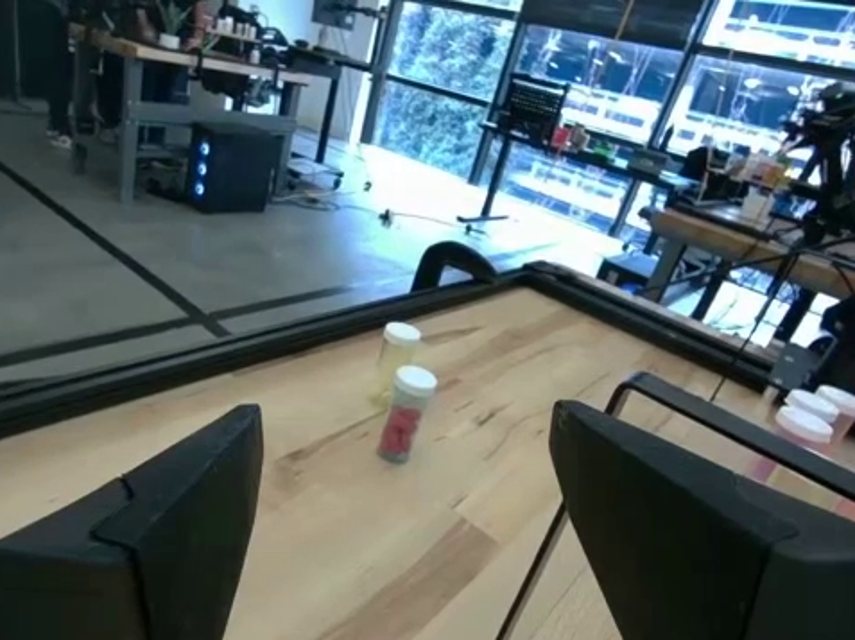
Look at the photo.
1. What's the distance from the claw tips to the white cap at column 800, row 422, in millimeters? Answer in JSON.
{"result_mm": 376}
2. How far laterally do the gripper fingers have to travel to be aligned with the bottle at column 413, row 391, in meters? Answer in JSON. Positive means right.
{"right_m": 0.027}
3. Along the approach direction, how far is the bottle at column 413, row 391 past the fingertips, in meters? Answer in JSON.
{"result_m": 0.235}
